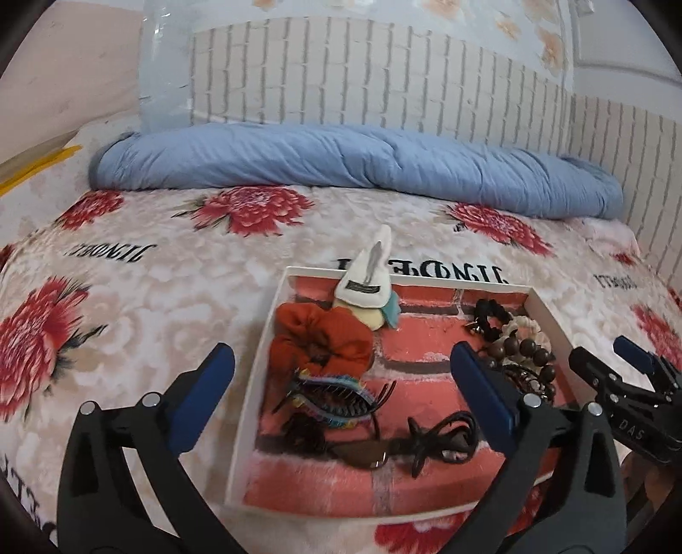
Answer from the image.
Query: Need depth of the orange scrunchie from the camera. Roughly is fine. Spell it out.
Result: Twenty centimetres
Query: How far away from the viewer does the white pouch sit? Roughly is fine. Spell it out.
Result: Twenty-seven centimetres
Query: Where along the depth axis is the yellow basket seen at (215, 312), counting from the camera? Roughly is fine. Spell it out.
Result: Not visible
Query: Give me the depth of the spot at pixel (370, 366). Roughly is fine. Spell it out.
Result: Twenty-two centimetres
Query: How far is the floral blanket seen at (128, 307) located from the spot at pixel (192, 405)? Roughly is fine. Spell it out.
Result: Twenty-seven centimetres
